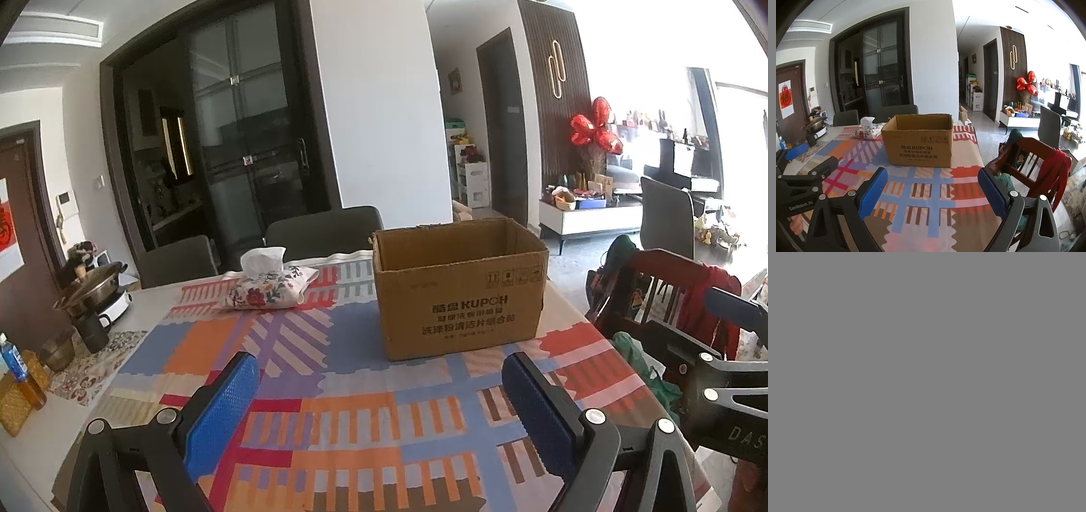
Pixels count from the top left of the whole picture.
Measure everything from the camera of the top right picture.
Which is the more distant of the patterned tablecloth at column 923, row 194 and the red wooden chair at column 1021, row 176?
Looks like the red wooden chair.
How far away from the viewer does the floral tissue pouch at column 867, row 132 sit?
It's roughly 59.6 cm from the lens.
Tell me the distance from the viewpoint to the open brown cardboard box at column 918, row 142.
Approximately 36.1 cm.
What depth would a depth sensor at the camera report for the spot at pixel column 876, row 111?
Roughly 89.0 cm.
If you stretched a string from the spot at pixel column 859, row 99 straight to the spot at pixel column 876, row 111, how long would it be?
Straight line: 206.1 cm.
how far away is the floral tissue pouch at column 867, row 132 from the red wooden chair at column 1021, row 176
About 83.1 cm.
